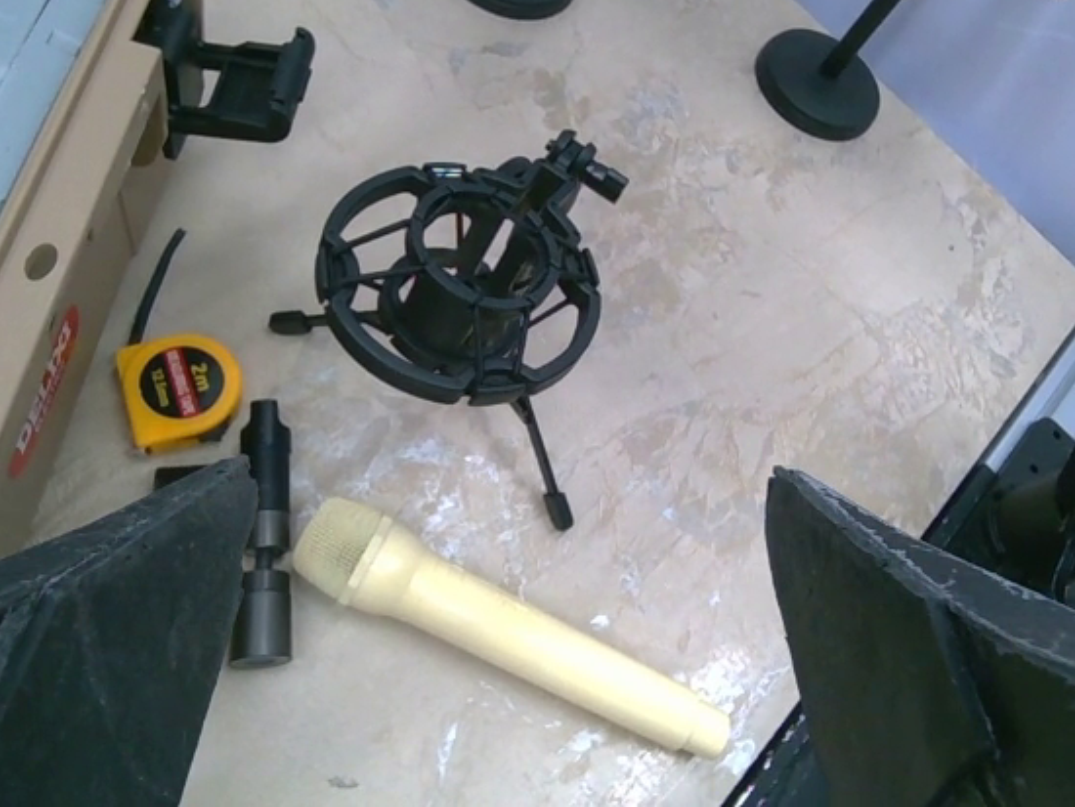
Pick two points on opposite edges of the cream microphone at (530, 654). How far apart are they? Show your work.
Real size ≈ 22.9 cm
Endpoints: (308, 527), (708, 757)
Size in pixels = √((708 - 308)² + (757 - 527)²) = 461 px
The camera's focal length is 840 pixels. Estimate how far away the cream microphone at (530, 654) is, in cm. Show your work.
Depth = focal length · real size / size in pixels = 840 · 22.9 / 461 = 41.7 cm
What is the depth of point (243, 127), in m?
0.36
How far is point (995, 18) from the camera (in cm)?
67.1
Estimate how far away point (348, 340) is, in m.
0.26
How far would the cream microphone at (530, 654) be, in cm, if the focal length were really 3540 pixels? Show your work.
Depth = focal length · real size / size in pixels = 3540 · 22.9 / 461 = 175.8 cm
